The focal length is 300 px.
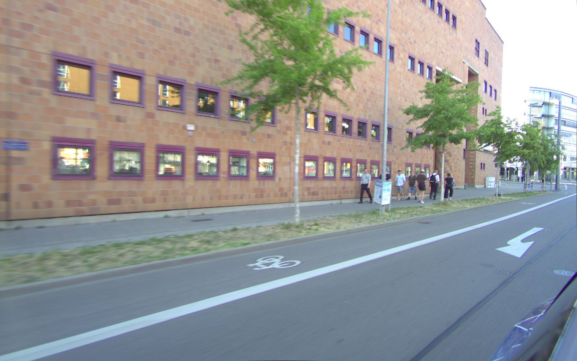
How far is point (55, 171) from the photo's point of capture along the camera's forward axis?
7.31 meters

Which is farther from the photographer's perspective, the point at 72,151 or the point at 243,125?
the point at 243,125

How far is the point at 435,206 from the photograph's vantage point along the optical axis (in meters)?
13.9

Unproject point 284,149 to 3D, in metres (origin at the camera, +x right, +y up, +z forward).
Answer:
(-0.03, 1.07, 11.87)

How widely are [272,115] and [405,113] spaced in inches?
390

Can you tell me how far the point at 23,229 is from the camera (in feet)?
22.8

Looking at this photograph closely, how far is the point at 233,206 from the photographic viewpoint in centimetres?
1052

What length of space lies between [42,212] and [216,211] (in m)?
4.57

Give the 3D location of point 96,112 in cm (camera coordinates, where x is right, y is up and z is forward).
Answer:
(-494, 162, 782)

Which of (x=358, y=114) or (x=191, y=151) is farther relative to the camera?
(x=358, y=114)

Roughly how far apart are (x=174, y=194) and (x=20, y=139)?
3788 mm

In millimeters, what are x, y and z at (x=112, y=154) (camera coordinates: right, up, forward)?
(-4688, 590, 8130)

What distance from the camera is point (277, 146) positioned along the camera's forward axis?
11671mm

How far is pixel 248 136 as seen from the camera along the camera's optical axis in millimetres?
10810

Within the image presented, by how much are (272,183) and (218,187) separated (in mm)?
2272

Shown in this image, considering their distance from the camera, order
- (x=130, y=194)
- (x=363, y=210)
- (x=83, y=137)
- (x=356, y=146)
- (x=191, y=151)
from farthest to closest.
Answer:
(x=356, y=146) → (x=363, y=210) → (x=191, y=151) → (x=130, y=194) → (x=83, y=137)

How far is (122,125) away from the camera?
27.0 feet

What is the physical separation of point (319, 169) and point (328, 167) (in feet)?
3.20

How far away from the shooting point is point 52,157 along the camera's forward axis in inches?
287

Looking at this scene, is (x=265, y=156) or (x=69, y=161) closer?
(x=69, y=161)

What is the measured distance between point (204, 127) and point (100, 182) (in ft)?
11.1

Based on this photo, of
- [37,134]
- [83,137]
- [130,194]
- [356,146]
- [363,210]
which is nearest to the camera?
[37,134]

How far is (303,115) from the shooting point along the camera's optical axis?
12.5m
